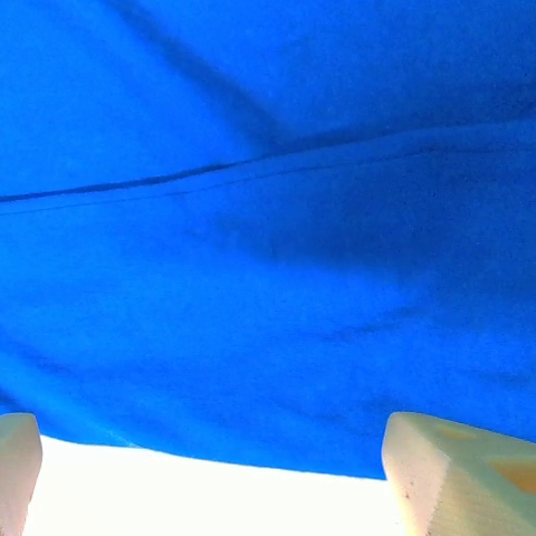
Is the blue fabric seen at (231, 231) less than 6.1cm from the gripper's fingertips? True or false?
false
